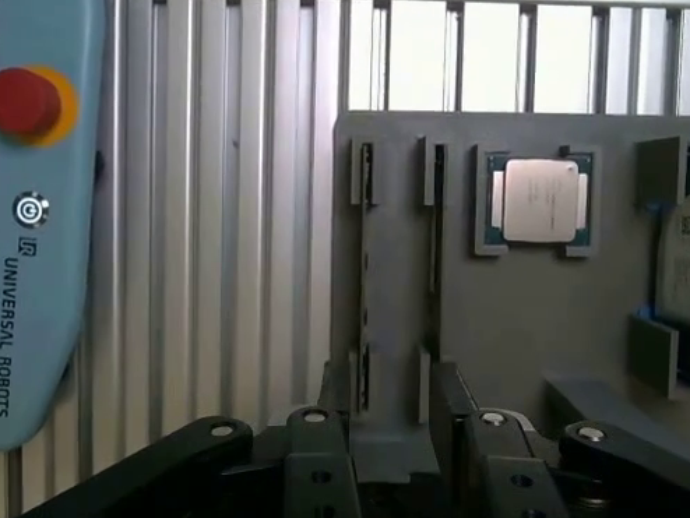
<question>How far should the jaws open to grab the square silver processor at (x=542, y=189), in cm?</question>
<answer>Something like 3.9 centimetres.</answer>
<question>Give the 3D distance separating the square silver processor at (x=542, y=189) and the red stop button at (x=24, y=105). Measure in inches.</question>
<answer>They're about 9.7 inches apart.</answer>
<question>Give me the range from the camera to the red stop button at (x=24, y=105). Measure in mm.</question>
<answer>It's roughly 239 millimetres from the lens.</answer>
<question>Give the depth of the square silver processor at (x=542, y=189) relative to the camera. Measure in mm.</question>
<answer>I'd estimate 279 millimetres.</answer>
